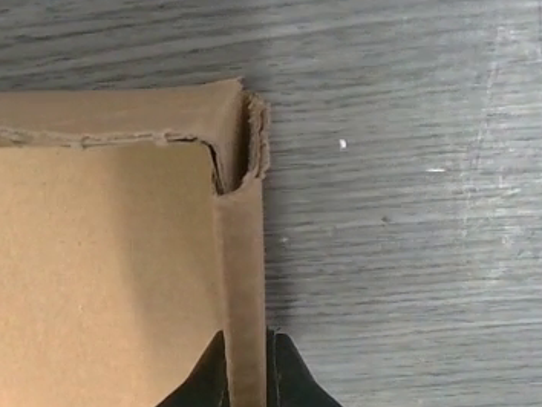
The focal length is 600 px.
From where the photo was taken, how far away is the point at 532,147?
13.2 centimetres

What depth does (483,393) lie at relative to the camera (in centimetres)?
15.6

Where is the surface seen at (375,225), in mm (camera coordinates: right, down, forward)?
(24, 5, 141)

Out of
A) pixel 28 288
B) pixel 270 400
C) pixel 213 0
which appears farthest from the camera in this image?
pixel 28 288

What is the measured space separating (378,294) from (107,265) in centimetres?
6.7

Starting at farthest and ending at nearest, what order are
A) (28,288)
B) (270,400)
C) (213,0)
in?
(28,288) > (213,0) > (270,400)

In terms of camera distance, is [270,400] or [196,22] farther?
[196,22]

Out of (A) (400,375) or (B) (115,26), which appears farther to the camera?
(A) (400,375)

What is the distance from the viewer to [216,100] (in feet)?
0.408

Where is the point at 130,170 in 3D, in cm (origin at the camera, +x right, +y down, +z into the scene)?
(-3.2, -0.7, 13.8)

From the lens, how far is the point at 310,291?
0.483 ft

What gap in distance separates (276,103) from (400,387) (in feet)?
0.269

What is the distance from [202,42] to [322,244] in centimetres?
5.2

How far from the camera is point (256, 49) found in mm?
127

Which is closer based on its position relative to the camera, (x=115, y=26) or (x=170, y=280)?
(x=115, y=26)

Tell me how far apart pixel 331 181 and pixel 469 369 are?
2.50 inches

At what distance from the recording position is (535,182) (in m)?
0.135

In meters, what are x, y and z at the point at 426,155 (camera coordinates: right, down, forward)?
(0.034, -0.010, 0.134)

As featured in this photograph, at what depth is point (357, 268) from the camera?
0.474ft

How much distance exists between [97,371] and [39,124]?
0.220 feet

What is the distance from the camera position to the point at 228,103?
4.85 inches

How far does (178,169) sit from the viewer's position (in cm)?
13.8

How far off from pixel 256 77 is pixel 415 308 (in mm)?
68
